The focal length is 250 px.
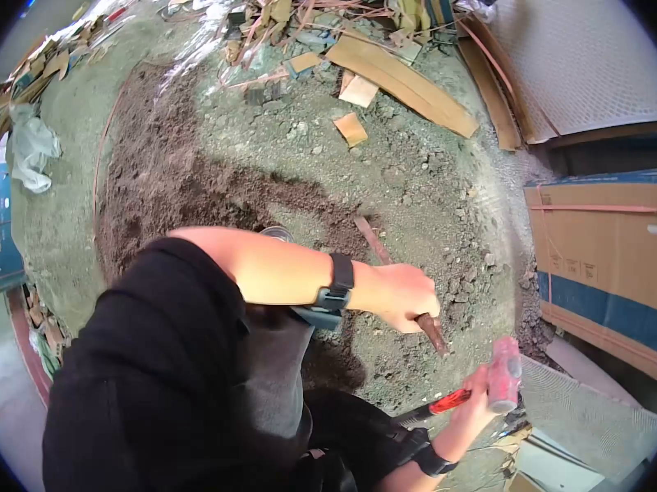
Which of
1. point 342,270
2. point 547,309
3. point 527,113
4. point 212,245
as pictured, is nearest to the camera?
point 212,245

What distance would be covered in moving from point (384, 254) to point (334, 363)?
14.59 inches

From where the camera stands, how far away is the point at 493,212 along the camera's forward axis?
0.550 metres

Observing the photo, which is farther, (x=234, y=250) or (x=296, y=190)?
(x=296, y=190)

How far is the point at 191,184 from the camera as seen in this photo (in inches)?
20.34

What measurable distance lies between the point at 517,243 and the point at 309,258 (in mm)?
620

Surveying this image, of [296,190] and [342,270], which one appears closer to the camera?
[342,270]

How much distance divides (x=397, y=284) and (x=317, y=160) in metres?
0.361

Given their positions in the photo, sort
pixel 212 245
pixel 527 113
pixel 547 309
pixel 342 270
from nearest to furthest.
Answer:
pixel 212 245 < pixel 342 270 < pixel 527 113 < pixel 547 309

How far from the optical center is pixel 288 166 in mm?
535

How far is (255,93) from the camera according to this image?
0.489 m

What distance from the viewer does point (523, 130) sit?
18.78 inches

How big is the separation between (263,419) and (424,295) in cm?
21.0

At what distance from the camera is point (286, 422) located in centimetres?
15.1

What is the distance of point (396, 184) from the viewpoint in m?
0.545

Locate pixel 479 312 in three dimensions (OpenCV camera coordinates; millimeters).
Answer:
(417, 183, 590)

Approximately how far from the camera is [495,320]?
1.962 feet

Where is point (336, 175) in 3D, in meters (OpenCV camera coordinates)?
(0.017, -0.156, 0.544)

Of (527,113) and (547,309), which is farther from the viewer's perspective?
(547,309)

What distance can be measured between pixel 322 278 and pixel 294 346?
2.93 inches

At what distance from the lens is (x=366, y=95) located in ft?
1.542

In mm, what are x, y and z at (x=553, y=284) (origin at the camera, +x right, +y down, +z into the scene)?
(634, 105, 489)

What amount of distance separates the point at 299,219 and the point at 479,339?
610 mm
